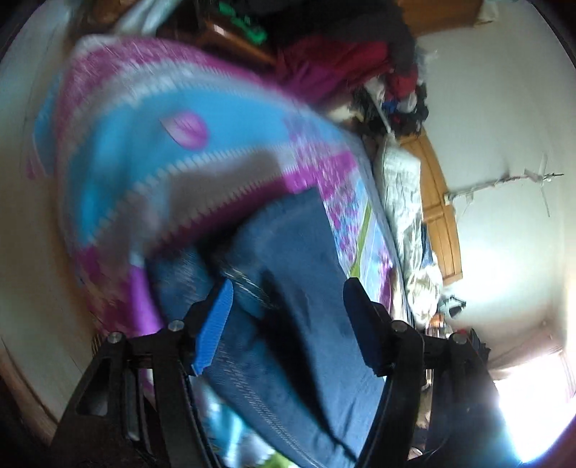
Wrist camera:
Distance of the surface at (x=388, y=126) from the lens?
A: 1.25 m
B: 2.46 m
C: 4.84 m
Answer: A
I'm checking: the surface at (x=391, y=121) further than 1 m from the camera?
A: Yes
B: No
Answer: A
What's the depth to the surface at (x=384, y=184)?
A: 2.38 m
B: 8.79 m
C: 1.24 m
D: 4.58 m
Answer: C
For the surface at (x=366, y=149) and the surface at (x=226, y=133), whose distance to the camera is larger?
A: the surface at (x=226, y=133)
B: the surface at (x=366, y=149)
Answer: B
